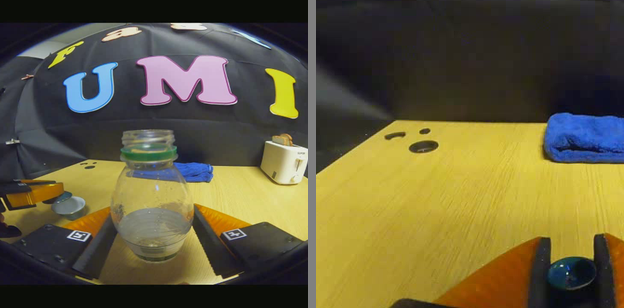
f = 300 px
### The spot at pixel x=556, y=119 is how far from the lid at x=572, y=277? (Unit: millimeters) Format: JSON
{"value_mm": 444}

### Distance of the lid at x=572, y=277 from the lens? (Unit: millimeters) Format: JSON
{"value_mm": 115}

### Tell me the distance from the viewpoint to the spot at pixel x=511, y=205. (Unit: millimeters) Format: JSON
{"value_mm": 355}

